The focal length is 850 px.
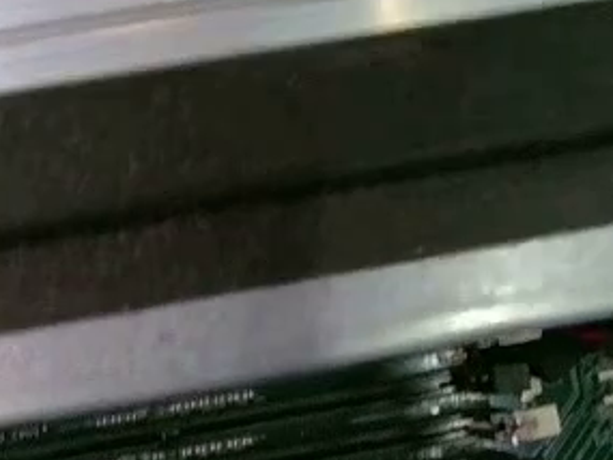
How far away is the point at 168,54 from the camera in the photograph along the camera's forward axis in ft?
0.737

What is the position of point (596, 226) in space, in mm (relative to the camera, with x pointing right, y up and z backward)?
(17, 0, -53)

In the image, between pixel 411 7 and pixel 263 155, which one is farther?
pixel 411 7

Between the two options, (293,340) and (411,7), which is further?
(411,7)

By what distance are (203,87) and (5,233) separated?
0.54 inches

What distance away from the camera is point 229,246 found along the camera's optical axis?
49mm

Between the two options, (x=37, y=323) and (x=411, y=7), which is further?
(x=411, y=7)

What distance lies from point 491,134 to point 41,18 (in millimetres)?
193

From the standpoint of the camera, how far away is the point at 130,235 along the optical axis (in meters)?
0.048

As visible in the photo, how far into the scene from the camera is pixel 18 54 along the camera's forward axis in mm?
217

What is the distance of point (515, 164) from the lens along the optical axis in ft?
0.172

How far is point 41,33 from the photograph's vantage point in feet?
0.718

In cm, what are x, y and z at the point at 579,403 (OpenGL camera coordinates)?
(6.3, -4.1, -21.0)

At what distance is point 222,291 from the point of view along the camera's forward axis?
0.048 m

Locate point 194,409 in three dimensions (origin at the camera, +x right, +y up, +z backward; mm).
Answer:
(-26, -41, -192)

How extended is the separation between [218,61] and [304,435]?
0.517 ft

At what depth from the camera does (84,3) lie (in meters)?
0.223

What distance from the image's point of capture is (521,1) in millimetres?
245

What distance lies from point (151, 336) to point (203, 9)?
0.193 m
